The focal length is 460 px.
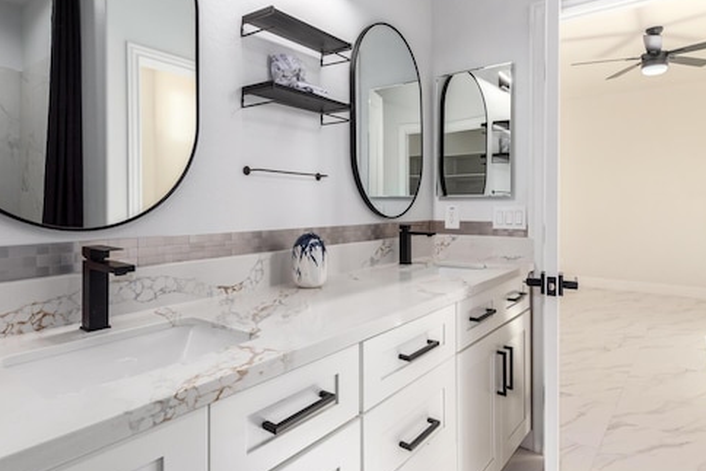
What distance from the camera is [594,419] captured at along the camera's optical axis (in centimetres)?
254

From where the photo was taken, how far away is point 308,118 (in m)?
1.76

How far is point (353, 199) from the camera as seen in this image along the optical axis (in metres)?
2.01

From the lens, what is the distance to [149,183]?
3.99ft

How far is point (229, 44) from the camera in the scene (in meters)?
1.43

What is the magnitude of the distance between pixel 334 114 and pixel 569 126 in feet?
18.4

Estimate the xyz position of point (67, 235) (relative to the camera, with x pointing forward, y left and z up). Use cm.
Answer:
(107, 68, 0)

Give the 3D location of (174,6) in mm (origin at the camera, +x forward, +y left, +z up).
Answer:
(1260, 507, 650)

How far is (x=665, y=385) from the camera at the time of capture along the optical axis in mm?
3003

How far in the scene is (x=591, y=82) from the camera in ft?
18.1

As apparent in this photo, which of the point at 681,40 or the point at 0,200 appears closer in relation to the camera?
the point at 0,200

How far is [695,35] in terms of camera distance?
4.07m

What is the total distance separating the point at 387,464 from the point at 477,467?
0.68 m

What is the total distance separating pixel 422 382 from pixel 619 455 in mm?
1472

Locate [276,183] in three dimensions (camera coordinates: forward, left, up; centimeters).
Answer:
(162, 28, 19)

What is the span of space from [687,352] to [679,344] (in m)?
0.19

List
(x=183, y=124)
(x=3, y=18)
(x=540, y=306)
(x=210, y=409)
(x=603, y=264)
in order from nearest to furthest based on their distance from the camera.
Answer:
(x=210, y=409) → (x=3, y=18) → (x=183, y=124) → (x=540, y=306) → (x=603, y=264)

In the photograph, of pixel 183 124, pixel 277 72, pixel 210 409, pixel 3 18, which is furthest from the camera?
pixel 277 72

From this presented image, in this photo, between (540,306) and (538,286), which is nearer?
(538,286)

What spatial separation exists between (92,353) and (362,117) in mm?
1448

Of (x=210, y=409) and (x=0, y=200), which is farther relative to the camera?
(x=0, y=200)

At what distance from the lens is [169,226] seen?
1282 millimetres

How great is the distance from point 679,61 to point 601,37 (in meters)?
0.65
